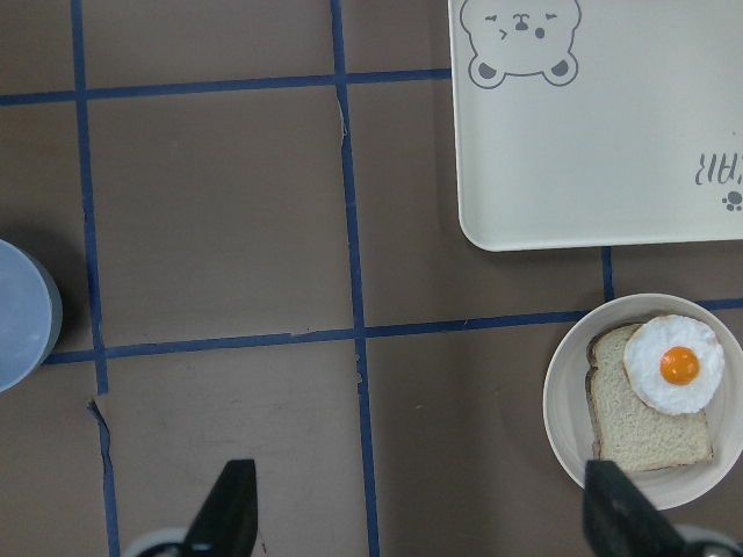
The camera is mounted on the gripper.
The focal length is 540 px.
the bread @ [641, 438] lateral position vs fingertips	Right: 23.1cm
camera-to-bread @ [641, 438] distance	49.7cm
